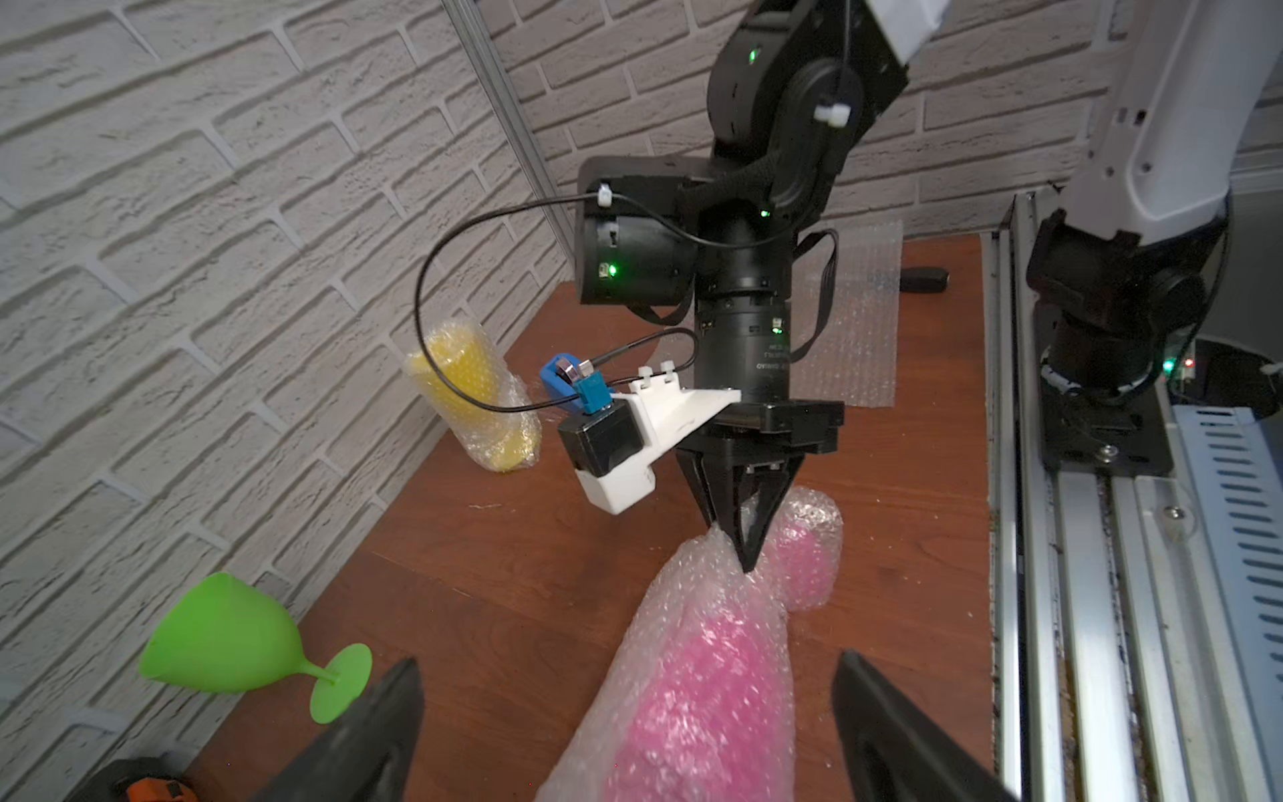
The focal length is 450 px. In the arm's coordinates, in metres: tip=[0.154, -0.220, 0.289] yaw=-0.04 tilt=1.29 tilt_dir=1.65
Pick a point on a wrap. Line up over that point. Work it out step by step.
Wrap: at (687, 597)
Spot straight below the gripper: below the picture
Error right in the picture: about -0.023 m
Error up in the picture: about 0.078 m
Picture right, in the arm's axes = (cos(yaw), sin(yaw)) = (cos(-0.04), sin(-0.04)) = (0.999, -0.040)
Picture up, in the arm's axes = (-sin(yaw), cos(yaw)) = (0.040, 0.999)
Move = error right * picture right + error up * picture up = -0.023 * (0.999, -0.040) + 0.078 * (0.040, 0.999) = (-0.020, 0.079) m
Target = tip + move = (0.154, -0.220) + (-0.020, 0.079) = (0.134, -0.141) m
Distance to move = sqrt((-0.020)^2 + 0.079^2) = 0.081 m
Already lined up (within 0.02 m)? 0.081 >= 0.02, so no
